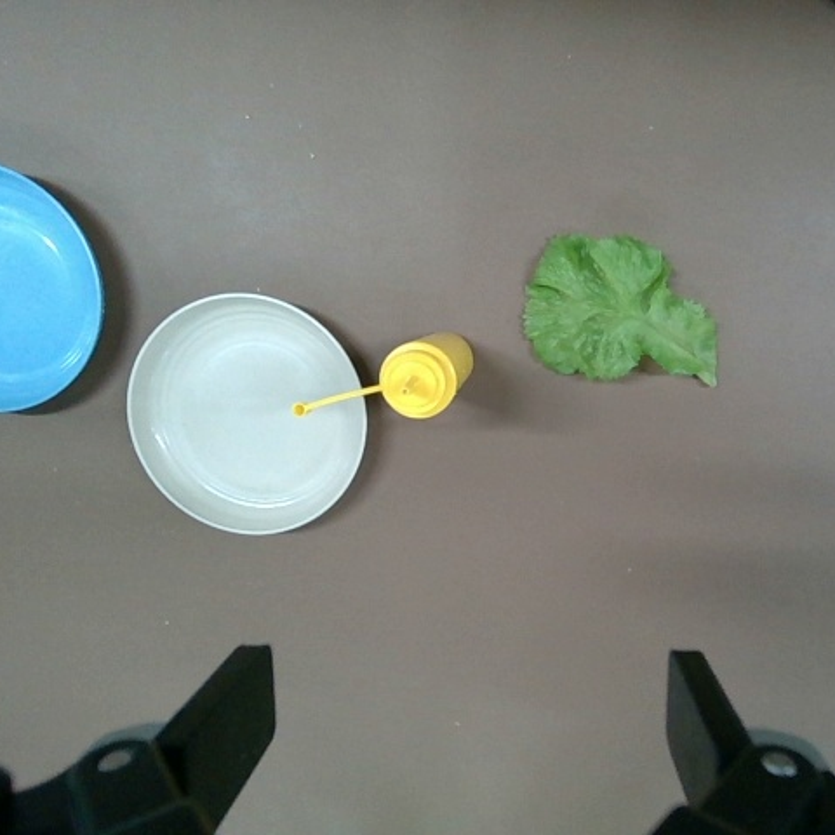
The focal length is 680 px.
Relative to the gripper, the green lettuce leaf at x=616, y=310 is on the right.
Looking down the gripper's axis, the fingertips are behind the green lettuce leaf at x=616, y=310 by 15 in.
In the eye-in-hand camera, the up/down gap between the gripper's aim and the green lettuce leaf at x=616, y=310 is 4 in up.
